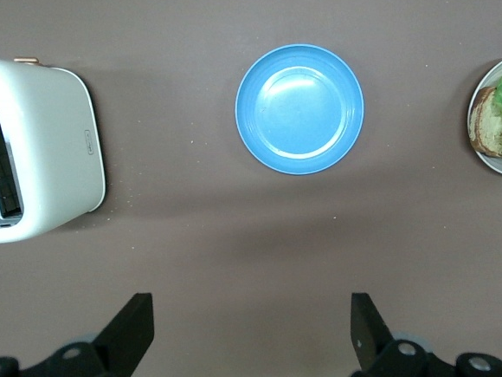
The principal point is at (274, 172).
Q1. Starting at the gripper's fingertips, how far do you go along each camera axis (x right, y down, z forward) to get to the toaster? Answer in cm as x, y, z.
A1. (-27.0, -6.4, 25.0)

